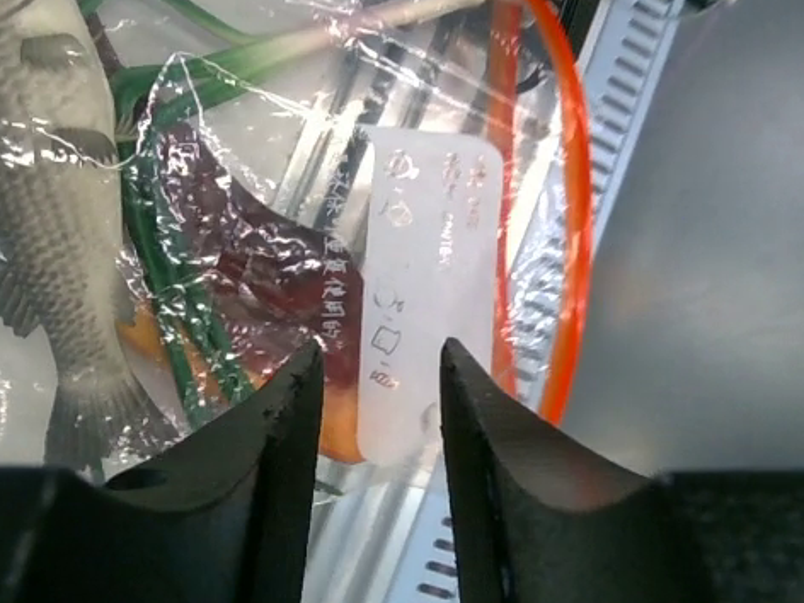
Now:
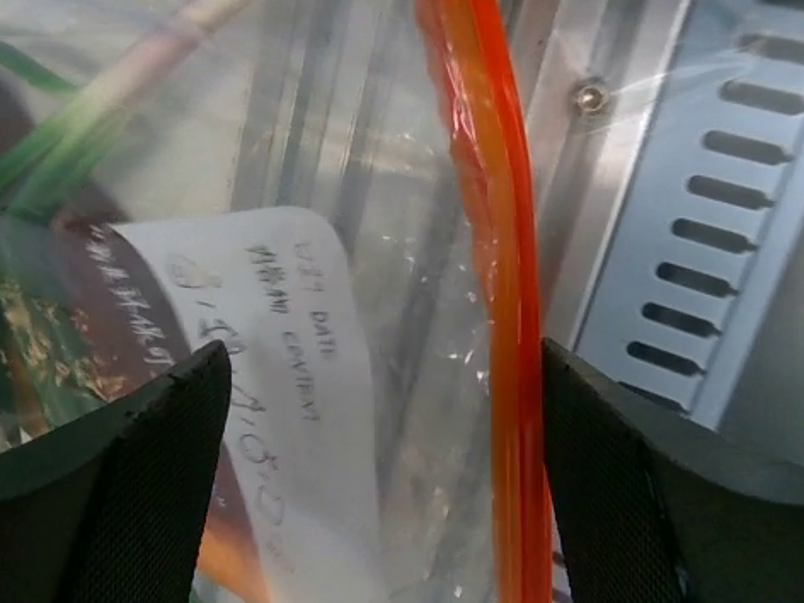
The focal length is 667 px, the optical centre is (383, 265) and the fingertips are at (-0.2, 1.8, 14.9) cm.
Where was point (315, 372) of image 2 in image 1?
[457, 236]
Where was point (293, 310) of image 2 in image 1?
[456, 197]
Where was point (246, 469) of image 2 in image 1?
[372, 313]
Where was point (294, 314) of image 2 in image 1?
[456, 200]
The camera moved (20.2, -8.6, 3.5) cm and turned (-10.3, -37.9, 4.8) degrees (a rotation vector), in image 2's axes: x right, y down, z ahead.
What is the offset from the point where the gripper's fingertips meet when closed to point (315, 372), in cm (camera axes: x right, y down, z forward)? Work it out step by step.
In image 1: (457, 236)
Lens distortion: small
Without the rotation = (457, 236) rotated by (10.3, 37.9, -4.8) degrees = (1035, 39)
Disparity in x = 1035 − 315 = 720 px
Pixels from centre = 1035 − 383 = 652 px
Depth = (focal length × move right − pixels from centre × move ahead) / disparity = (667 × 20.2 − 652 × 3.5) / 720 = (13473.4 − 2282) / 720 = 11191.4 / 720 = 15.5 cm
Right of the camera = (x − centre x) × depth / focal length = (315 − 383) × 15.5 / 667 = -1.6 cm
Down from the camera = (y − centre y) × depth / focal length = (372 − 265) × 15.5 / 667 = 2.5 cm
Offset = (right, down, depth) − fingertips = (-1.6, 2.5, 15.5) − (-0.2, 1.8, 14.9) = (-1.4, 0.7, 0.6) cm
Between the fingers? yes
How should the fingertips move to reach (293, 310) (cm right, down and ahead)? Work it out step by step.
In image 1: (456, 197)
Lens distortion: small
Without the rotation = (456, 197) rotated by (10.3, 37.9, -4.8) degrees = (1033, -19)
Disparity in x = 1033 − 293 = 740 px
Pixels from centre = 1033 − 383 = 650 px
Depth = (focal length × move right − pixels from centre × move ahead) / disparity = (667 × 20.2 − 650 × 3.5) / 740 = (13473.4 − 2275) / 740 = 11198.4 / 740 = 15.1 cm
Right of the camera = (x − centre x) × depth / focal length = (293 − 383) × 15.1 / 667 = -2.0 cm
Down from the camera = (y − centre y) × depth / focal length = (310 − 265) × 15.1 / 667 = 1.0 cm
Offset = (right, down, depth) − fingertips = (-2.0, 1.0, 15.1) − (-0.2, 1.8, 14.9) = (-1.8, -0.8, 0.2) cm
Between the fingers? maybe
